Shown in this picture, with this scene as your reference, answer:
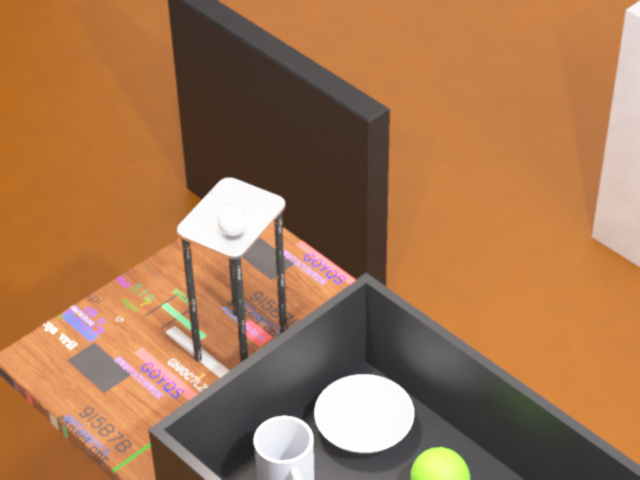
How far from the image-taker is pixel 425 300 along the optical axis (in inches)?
130.13

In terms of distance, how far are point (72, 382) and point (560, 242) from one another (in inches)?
59.12

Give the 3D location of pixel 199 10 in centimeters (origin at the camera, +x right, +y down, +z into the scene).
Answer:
(-24.7, -47.1, 313.4)

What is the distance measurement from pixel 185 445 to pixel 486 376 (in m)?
0.411

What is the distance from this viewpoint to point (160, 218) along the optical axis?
3504 millimetres

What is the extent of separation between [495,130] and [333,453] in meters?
1.718

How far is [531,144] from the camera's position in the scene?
3.671 m

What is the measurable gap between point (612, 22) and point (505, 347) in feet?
3.945

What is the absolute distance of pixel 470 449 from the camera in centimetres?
214.2

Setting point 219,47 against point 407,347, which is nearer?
point 407,347

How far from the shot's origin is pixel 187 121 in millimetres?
3403

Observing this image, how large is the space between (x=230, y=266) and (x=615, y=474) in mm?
657

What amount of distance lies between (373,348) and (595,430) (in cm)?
96.8

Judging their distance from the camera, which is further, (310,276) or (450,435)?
(310,276)

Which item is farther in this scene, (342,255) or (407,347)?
(342,255)

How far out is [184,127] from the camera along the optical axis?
134.96 inches

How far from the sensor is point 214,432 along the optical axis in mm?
2057

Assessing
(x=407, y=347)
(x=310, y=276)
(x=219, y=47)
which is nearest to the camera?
(x=407, y=347)

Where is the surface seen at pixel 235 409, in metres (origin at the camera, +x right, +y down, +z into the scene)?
(-0.114, 0.229, 2.066)

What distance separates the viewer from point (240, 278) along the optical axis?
2089 mm

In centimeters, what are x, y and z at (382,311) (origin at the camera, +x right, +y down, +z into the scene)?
(8.8, 10.1, 215.4)

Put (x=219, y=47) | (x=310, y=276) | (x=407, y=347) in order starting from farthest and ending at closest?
(x=219, y=47) > (x=310, y=276) > (x=407, y=347)

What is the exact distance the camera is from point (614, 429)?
304.3cm
